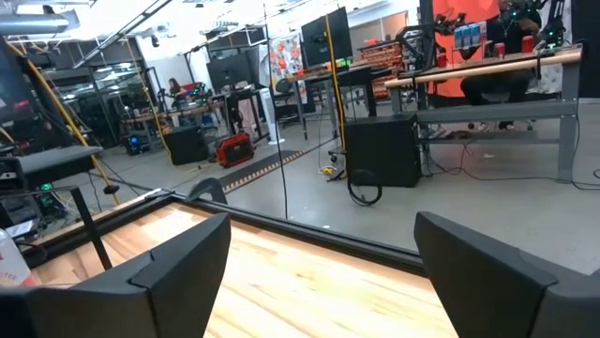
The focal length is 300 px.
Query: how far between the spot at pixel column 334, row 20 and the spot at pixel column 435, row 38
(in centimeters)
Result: about 94 centimeters
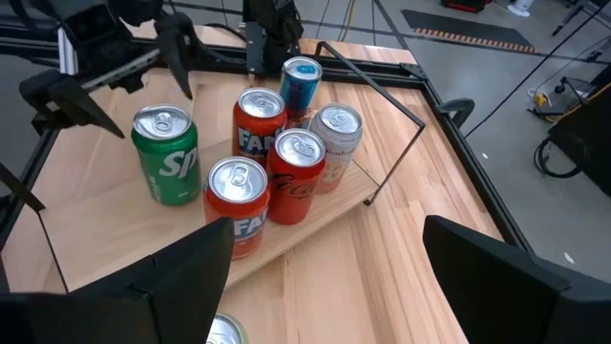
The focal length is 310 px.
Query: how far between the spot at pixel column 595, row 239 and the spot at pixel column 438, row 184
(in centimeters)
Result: about 186 centimeters
